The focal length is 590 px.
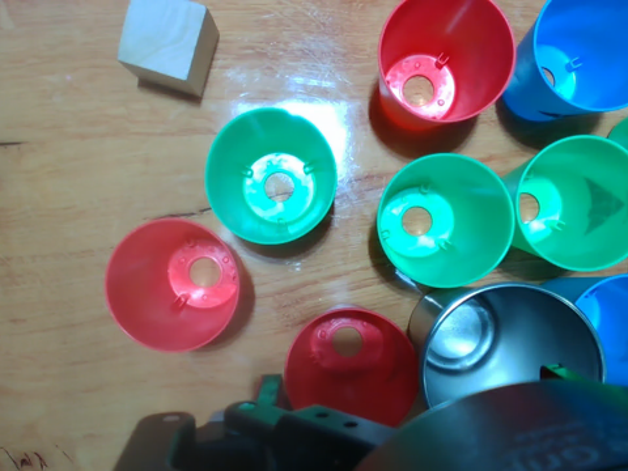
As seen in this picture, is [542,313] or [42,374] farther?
[42,374]

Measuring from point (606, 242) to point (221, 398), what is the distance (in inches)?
10.90

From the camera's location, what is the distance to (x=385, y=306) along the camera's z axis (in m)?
0.428

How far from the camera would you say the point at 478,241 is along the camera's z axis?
1.248 ft

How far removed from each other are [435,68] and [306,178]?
12.0 cm

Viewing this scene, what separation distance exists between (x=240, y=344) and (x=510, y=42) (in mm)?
265

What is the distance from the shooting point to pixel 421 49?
416 millimetres

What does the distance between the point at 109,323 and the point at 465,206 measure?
26.4 centimetres

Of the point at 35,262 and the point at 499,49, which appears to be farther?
the point at 35,262

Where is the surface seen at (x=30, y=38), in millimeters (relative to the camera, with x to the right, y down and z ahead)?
(-202, -140, 422)

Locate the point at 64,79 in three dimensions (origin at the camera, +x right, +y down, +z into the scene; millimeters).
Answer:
(-178, -112, 422)

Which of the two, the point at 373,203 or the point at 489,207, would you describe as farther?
the point at 373,203

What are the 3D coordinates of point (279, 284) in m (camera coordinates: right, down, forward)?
(-0.025, 0.036, 0.427)

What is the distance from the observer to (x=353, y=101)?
0.425 meters

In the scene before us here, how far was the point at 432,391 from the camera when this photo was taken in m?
0.402

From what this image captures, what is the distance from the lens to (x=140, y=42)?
0.371 metres

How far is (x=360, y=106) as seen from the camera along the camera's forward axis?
0.425 m

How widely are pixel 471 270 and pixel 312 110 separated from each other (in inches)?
6.39

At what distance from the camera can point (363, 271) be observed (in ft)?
1.401

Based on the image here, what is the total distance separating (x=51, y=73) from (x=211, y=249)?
0.169 meters

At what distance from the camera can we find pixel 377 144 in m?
0.425
